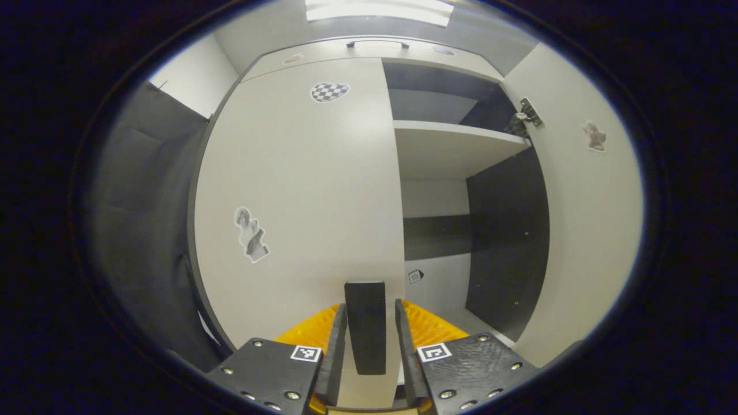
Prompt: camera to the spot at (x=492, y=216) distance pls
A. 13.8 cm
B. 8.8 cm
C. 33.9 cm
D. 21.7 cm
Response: C

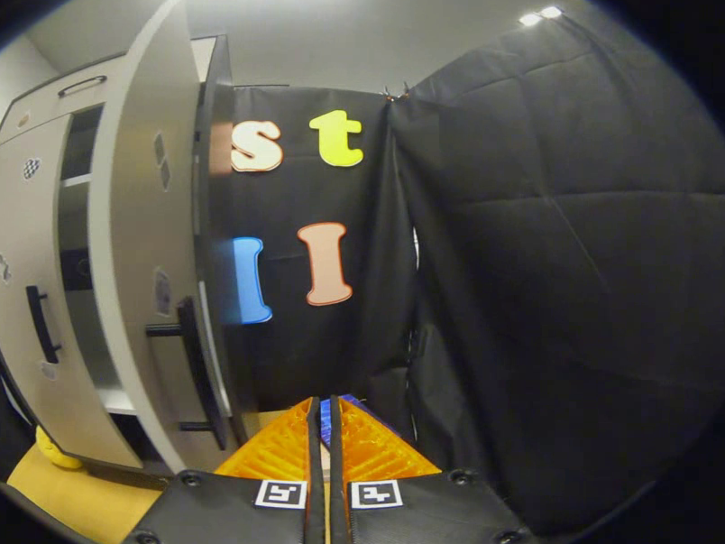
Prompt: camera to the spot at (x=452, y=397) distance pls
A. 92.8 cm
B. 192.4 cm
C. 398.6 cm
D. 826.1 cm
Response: A

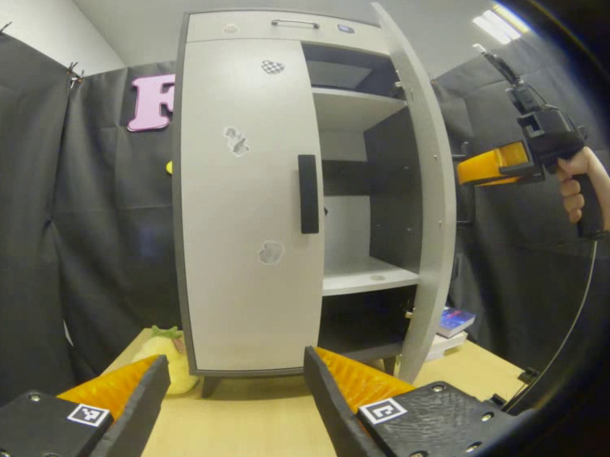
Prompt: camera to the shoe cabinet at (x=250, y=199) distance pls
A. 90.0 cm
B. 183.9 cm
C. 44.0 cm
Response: C

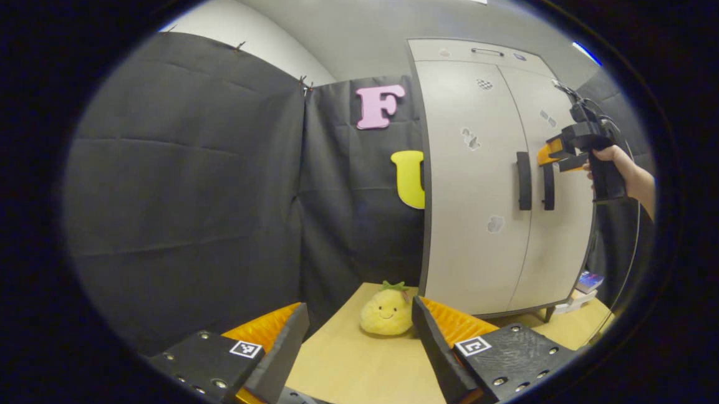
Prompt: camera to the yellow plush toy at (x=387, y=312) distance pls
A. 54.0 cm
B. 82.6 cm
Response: A

